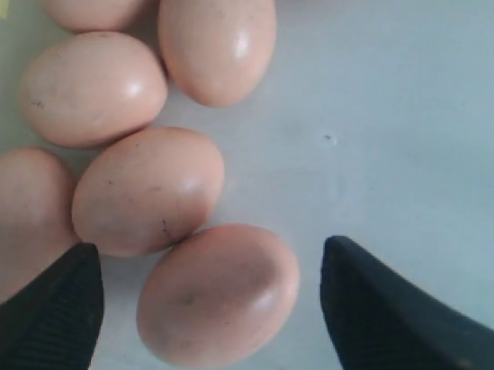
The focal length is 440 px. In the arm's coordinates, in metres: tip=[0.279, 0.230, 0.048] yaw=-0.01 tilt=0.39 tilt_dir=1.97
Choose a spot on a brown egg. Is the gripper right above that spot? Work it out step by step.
Brown egg: pixel (220, 301)
Where the gripper would land: (220, 252)
Offset right in the image ≈ 0.001 m
Offset up in the image ≈ -0.014 m
Image right, in the arm's axes = (cos(yaw), sin(yaw)) = (cos(-0.01), sin(-0.01)) = (1.000, -0.010)
Image up, in the arm's axes = (-sin(yaw), cos(yaw)) = (0.010, 1.000)
Move = offset right × image right + offset up × image up = 0.001 × (1.000, -0.010) + (-0.014) × (0.010, 1.000) = (0.001, -0.014) m
Target = tip + move = (0.279, 0.230) + (0.001, -0.014) = (0.280, 0.216) m
Distance to move = √(0.001² + (-0.014)²) = 0.014 m
Lined up (within 0.02 m)? 0.014 < 0.02, so yes
